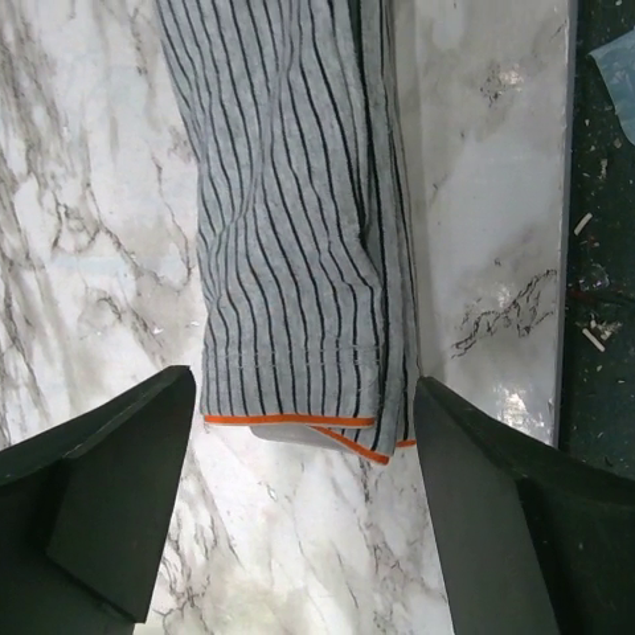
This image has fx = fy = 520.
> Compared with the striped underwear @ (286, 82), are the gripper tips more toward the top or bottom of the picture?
bottom
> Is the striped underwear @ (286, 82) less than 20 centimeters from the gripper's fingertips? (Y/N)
Y
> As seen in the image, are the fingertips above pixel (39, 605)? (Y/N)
Y
